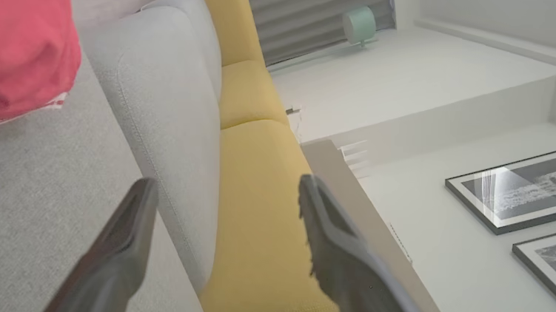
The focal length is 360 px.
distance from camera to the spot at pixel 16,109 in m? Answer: The range from the camera to the spot at pixel 16,109 is 0.17 m.
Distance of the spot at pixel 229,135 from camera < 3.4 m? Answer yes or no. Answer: yes
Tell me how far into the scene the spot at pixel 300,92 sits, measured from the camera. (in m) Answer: Measured from the camera, the spot at pixel 300,92 is 2.87 m away.
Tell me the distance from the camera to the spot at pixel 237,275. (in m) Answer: The distance from the camera to the spot at pixel 237,275 comes out to 0.89 m.
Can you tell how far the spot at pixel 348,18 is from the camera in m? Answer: Looking through the camera, the spot at pixel 348,18 is about 3.27 m away.
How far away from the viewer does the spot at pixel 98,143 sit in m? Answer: In camera coordinates, the spot at pixel 98,143 has a depth of 0.35 m.
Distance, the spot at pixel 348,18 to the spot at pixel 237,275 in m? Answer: Going straight from the spot at pixel 348,18 to the spot at pixel 237,275 covers 2.90 m.
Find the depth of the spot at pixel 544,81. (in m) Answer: In camera coordinates, the spot at pixel 544,81 has a depth of 2.18 m.
